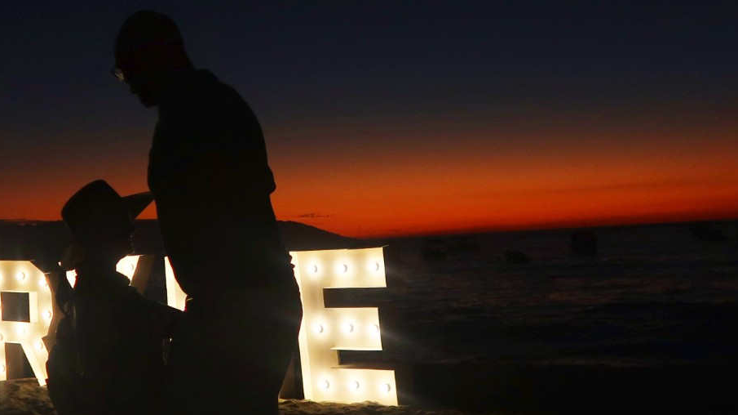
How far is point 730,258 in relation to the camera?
171 feet

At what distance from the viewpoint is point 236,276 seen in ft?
8.80

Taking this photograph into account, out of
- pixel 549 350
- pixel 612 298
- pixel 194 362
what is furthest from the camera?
pixel 612 298

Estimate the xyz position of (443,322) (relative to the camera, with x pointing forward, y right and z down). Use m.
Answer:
(26.51, 2.15, 3.35)

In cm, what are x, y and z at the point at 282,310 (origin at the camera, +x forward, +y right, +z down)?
(279, -27, 32)

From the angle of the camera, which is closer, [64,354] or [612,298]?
[64,354]

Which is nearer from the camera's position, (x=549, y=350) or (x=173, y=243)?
(x=173, y=243)

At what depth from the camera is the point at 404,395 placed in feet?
25.0

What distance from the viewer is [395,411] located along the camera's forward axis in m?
7.23

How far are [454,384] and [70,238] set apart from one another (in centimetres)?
419

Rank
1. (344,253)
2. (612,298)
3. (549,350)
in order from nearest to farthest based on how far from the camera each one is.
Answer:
1. (344,253)
2. (549,350)
3. (612,298)

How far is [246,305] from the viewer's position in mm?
2694

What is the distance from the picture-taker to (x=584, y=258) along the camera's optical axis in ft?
207

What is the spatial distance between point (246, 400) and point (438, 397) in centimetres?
501

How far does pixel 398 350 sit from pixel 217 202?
18.3m

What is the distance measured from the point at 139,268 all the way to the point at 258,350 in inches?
194

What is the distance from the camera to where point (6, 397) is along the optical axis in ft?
25.7

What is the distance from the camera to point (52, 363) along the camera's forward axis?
426cm

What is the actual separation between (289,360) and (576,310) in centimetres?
2631

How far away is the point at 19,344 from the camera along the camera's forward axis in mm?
8296

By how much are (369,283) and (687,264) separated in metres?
44.6

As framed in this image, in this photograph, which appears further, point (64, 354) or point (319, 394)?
point (319, 394)

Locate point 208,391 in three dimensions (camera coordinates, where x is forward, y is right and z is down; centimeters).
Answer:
(267, -48, 55)
